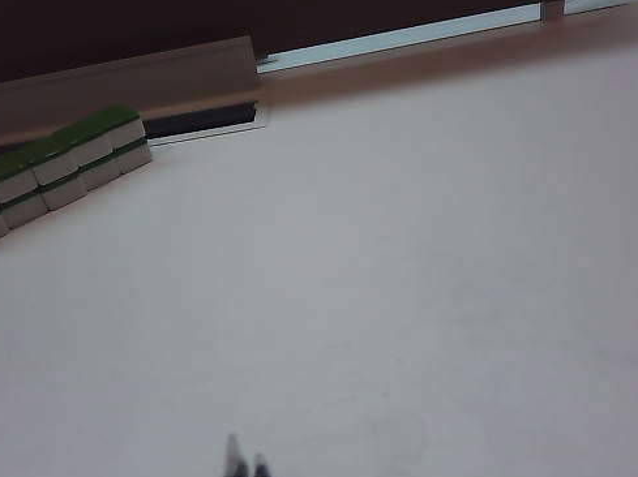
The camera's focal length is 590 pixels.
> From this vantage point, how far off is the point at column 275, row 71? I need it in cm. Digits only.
67.3
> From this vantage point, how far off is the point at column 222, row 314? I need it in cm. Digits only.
33.3
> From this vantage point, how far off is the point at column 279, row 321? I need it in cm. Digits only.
32.1
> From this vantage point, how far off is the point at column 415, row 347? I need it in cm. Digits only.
28.8
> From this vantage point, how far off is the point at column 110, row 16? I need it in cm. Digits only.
61.0
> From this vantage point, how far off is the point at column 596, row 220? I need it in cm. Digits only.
34.5
